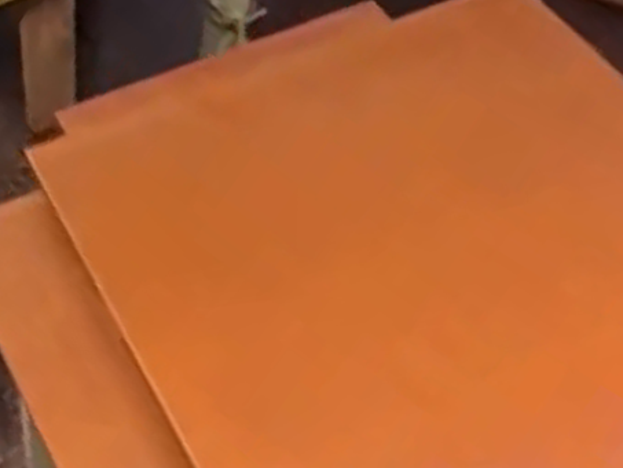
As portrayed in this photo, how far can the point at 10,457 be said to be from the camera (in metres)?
1.47

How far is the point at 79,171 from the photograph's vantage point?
106.7cm

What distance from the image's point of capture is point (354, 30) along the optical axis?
4.030 feet

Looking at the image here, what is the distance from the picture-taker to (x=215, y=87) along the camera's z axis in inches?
45.44

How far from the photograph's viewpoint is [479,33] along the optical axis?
1.23 metres
